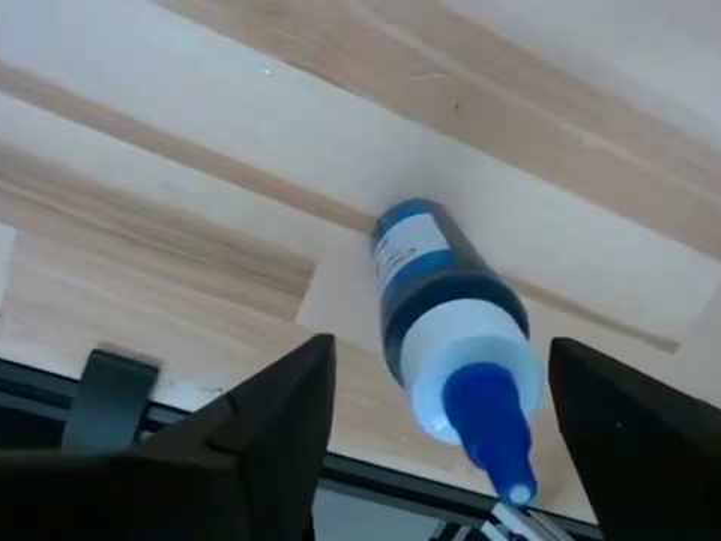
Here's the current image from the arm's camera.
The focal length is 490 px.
Prompt: Not the pixel distance, the real one: how far is the upright blue-capped bottle at (x=446, y=308) from pixel (x=514, y=322)?
[A] 0.6 in [B] 1.0 in
Response: A

Prompt: Estimate the distance between the camera and the upright blue-capped bottle at (x=446, y=308).
[A] 7.5 in [B] 3.9 in
Response: B

Prompt: Camera-to-pixel (x=718, y=129) range?
[A] 2.1 in [B] 3.7 in [C] 6.6 in
Response: C

Prompt: checking depth order, pixel (x=493, y=26) or pixel (x=685, y=403) nearer the camera?
[A] pixel (x=685, y=403) [B] pixel (x=493, y=26)
Response: A

Prompt: Pixel (x=514, y=322) or pixel (x=277, y=511): which one is farther away from the camera?
[A] pixel (x=514, y=322) [B] pixel (x=277, y=511)
Response: A

Prompt: Of pixel (x=356, y=209) and pixel (x=344, y=495), which sits deeper in the scene?
[A] pixel (x=344, y=495) [B] pixel (x=356, y=209)
Response: A

